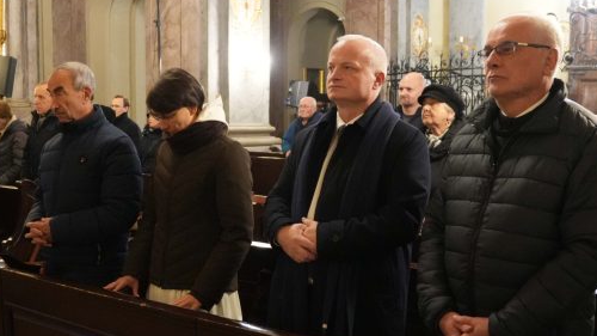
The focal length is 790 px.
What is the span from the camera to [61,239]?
10.6 ft

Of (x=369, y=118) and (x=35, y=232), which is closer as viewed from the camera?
(x=369, y=118)

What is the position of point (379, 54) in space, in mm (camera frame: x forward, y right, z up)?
(2608, 262, 368)

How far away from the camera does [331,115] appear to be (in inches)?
105

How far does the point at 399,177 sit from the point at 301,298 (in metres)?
0.50

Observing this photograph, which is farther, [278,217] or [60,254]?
[60,254]

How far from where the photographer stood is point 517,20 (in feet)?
7.10

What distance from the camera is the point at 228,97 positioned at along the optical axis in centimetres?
1030

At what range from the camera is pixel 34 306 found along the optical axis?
2884 mm

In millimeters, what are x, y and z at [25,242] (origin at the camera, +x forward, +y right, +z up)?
(4600, -1589, -432)

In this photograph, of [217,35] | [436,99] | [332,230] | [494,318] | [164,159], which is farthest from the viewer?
[217,35]

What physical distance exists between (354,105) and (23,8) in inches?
467

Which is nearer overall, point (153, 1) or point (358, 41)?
point (358, 41)

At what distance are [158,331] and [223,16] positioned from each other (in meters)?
8.23

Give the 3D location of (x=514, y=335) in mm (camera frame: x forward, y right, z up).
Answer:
(2002, 548, -425)

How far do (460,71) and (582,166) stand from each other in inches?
445

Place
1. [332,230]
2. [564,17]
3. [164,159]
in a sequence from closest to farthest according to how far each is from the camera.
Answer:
1. [332,230]
2. [164,159]
3. [564,17]

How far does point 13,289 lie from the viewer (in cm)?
296

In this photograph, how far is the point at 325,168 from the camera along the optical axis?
264 centimetres

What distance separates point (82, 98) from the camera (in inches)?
132

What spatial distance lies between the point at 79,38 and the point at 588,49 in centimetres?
966

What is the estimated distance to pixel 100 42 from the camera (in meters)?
12.3

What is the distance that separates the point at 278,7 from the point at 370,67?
1186 cm
